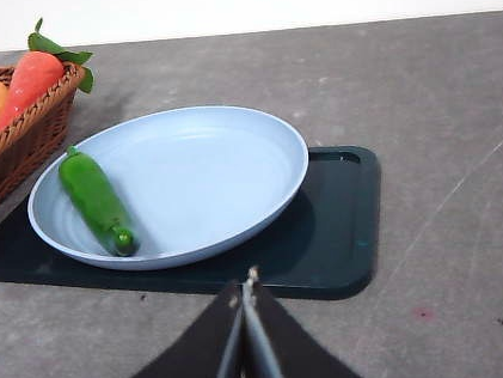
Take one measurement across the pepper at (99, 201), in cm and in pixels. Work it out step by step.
Physical size ≈ 2.7 cm
Edges: (80, 213), (115, 192)
Size in the image = √((115 - 80)² + (213 - 192)²) = 41 px
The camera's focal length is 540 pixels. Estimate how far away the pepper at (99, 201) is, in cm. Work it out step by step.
Distance = focal length · physical size / size in the image = 540 · 2.7 / 41 = 35.6 cm
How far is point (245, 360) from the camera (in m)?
0.117
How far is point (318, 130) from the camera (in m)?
0.476
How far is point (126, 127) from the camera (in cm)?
46.0
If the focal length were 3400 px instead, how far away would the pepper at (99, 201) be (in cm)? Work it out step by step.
Distance = focal length · physical size / size in the image = 3400 · 2.7 / 41 = 223.9 cm
